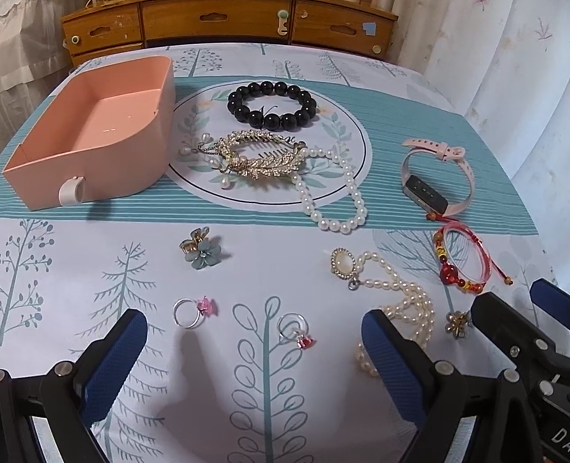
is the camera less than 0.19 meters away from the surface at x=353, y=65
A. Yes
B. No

B. No

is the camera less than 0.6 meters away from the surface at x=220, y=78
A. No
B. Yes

B. Yes

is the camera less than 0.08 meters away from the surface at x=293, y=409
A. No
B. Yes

A. No

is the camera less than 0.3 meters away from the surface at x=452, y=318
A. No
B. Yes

B. Yes

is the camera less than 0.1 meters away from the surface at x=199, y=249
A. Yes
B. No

B. No

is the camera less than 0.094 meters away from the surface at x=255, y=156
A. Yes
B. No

B. No

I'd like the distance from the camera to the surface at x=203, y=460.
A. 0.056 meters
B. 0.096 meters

B. 0.096 meters

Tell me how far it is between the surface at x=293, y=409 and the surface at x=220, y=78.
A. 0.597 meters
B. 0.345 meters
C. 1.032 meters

B. 0.345 meters

